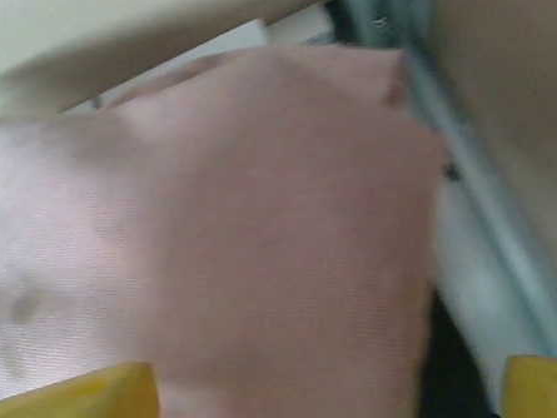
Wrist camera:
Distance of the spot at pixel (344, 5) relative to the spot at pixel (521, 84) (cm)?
approx. 12.9 cm
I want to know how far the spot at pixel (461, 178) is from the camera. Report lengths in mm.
approx. 232 mm
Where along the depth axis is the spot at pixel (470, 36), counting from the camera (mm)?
approx. 177 mm
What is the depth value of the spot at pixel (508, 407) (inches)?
approx. 3.4 in
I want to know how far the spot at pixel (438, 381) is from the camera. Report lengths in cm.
approx. 14.3 cm
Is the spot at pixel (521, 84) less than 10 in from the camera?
yes
